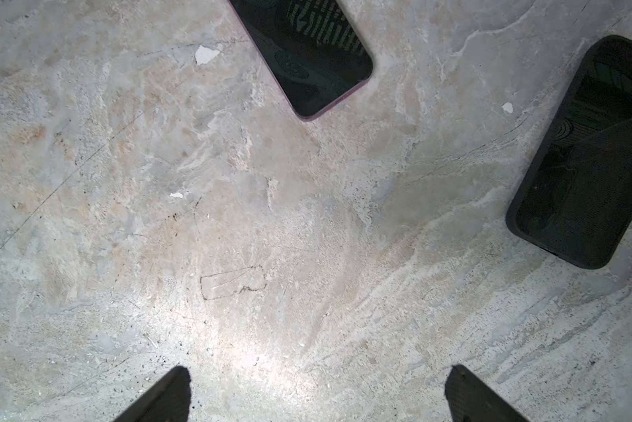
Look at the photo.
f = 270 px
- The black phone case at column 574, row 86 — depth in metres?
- 0.201 m
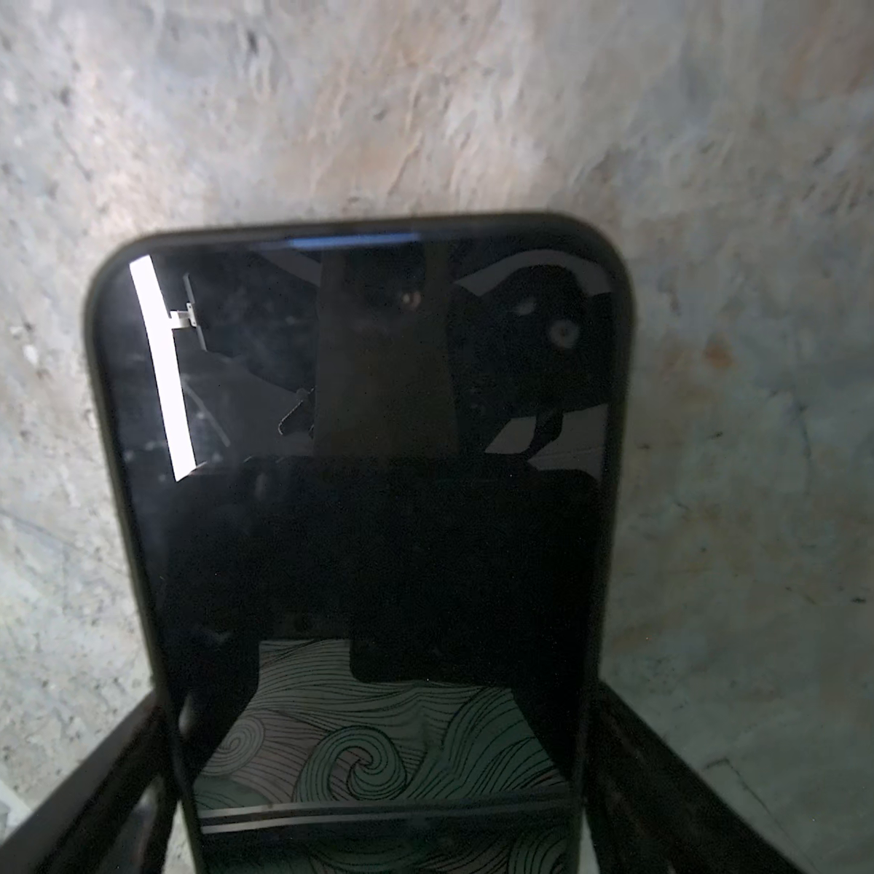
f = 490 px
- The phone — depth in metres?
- 0.087 m
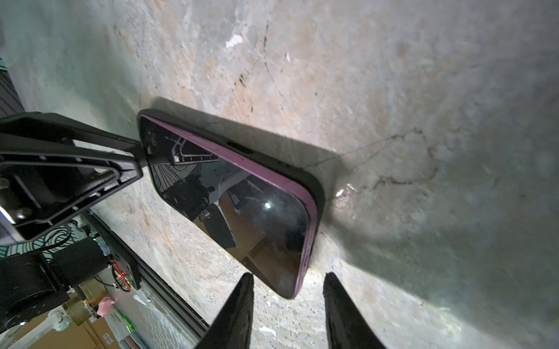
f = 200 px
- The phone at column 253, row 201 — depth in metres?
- 0.104 m
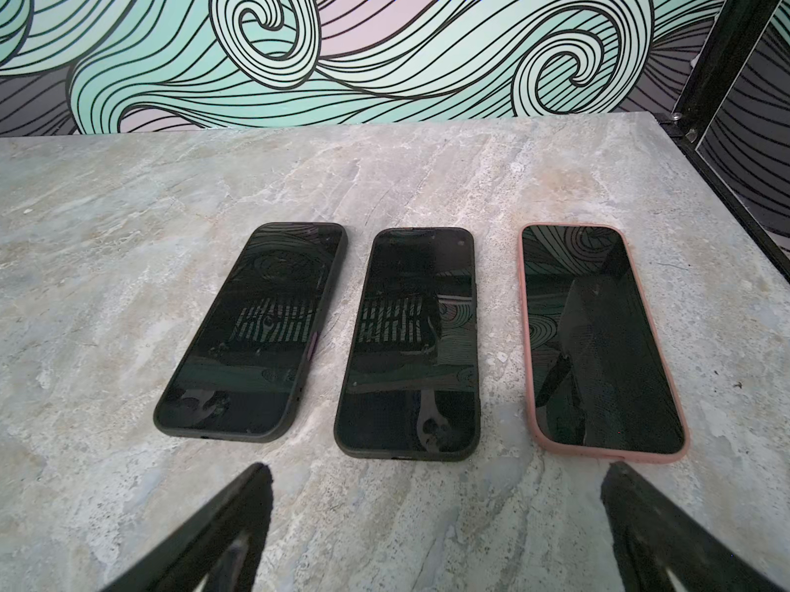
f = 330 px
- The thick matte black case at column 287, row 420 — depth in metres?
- 0.174 m
